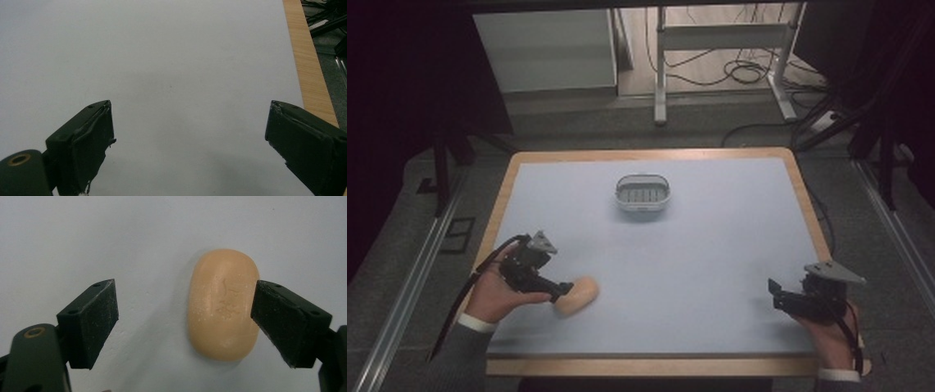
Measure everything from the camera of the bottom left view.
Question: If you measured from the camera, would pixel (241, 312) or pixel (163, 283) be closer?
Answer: pixel (241, 312)

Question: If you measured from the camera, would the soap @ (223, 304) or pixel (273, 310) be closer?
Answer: pixel (273, 310)

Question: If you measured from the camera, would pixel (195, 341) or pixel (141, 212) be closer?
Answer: pixel (195, 341)

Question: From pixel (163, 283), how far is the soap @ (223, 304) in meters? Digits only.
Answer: 0.060

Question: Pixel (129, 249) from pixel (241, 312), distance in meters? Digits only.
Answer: 0.117

